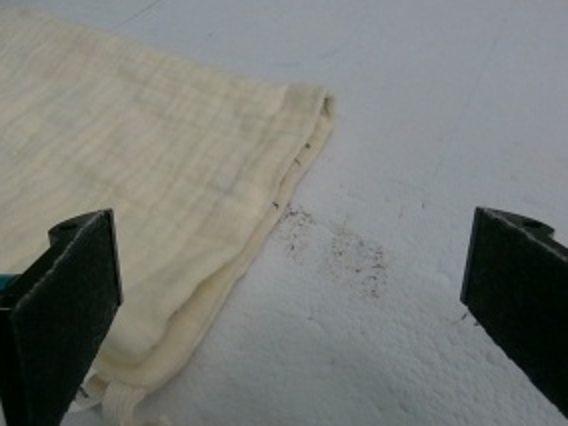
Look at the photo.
- Taking depth into account, what's the distance between pixel column 233, row 233 and pixel column 91, row 169? A rough figure will do.
- 7 centimeters
- Tell me the distance from the camera to pixel column 399, row 191. A rough figure will do.
- 17 centimeters
- Measure how far pixel column 241, row 355 and pixel column 399, row 191 are from each other. A rough figure will do.
- 9 centimeters
- how far away is pixel column 241, row 355 from the camera in this shot
A rough figure will do.
- 13 centimeters
- Which one is closer to the lens, pixel column 87, row 331 or pixel column 375, row 425, in this image?
- Pixel column 87, row 331
- Can you tell me whether pixel column 233, row 233 or pixel column 47, row 309 is closer to the camera?
- Pixel column 47, row 309
- Is pixel column 91, row 169 more than 8.4 centimeters from where the picture was taken? Write 1 for yes and 0 for no.
- 1
